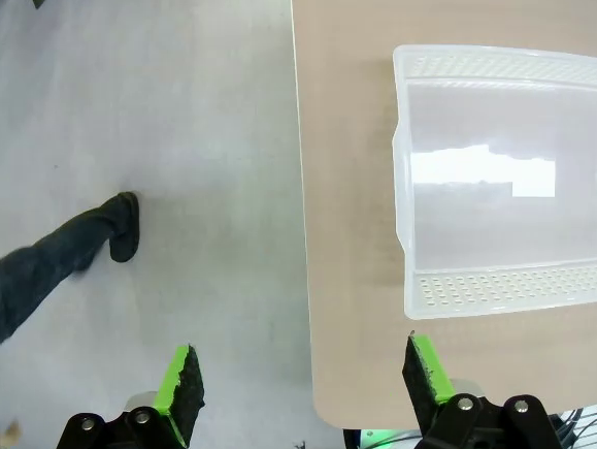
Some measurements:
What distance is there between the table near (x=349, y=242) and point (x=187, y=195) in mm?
About 1056 mm
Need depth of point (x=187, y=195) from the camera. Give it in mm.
About 1308 mm
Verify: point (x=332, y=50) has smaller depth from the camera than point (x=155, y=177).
Yes
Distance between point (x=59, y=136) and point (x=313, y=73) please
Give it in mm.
About 1504 mm
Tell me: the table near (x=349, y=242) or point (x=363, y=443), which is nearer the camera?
The table near (x=349, y=242)
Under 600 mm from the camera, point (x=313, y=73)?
Yes
